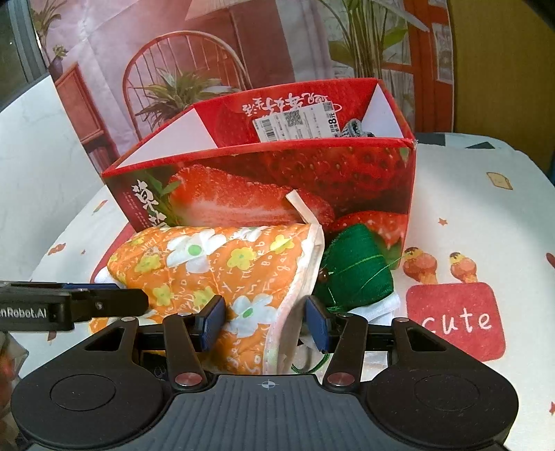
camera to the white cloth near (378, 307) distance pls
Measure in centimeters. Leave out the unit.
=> 15.6
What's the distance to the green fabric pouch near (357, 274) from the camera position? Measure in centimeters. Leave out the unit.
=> 16.4
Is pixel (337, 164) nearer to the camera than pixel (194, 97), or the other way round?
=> pixel (337, 164)
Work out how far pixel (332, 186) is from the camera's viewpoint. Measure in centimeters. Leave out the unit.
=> 17.6
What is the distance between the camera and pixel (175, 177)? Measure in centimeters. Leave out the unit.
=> 21.4
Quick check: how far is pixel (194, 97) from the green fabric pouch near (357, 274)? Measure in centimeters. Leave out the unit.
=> 65.6
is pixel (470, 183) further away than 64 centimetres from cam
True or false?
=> False.
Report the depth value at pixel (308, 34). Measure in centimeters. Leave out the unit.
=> 43.0
